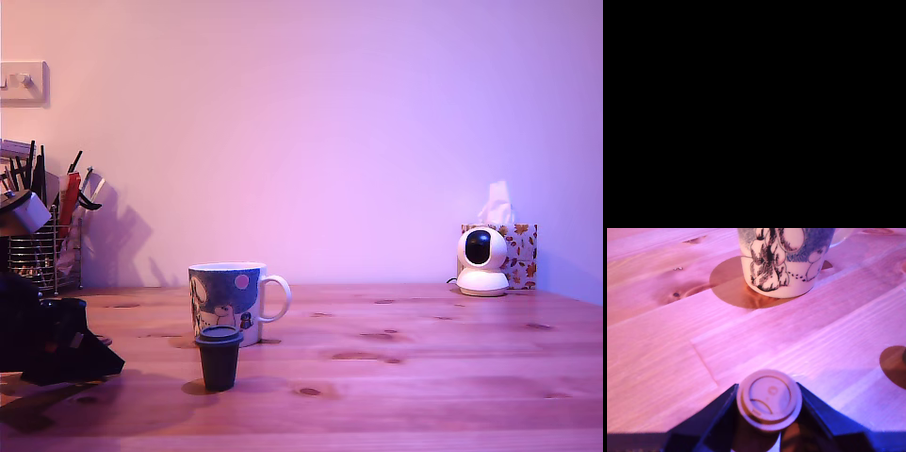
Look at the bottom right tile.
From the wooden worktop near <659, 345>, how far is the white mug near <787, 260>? about 4.5 inches
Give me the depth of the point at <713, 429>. about 3.3 inches
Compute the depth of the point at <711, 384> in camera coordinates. about 5.5 inches
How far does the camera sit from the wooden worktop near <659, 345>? about 6.3 inches
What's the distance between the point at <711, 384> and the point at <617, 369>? about 2.5 inches
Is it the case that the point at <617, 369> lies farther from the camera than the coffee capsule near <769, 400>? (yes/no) yes
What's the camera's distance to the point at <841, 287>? about 8.1 inches
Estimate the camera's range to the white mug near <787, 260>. about 6.4 inches
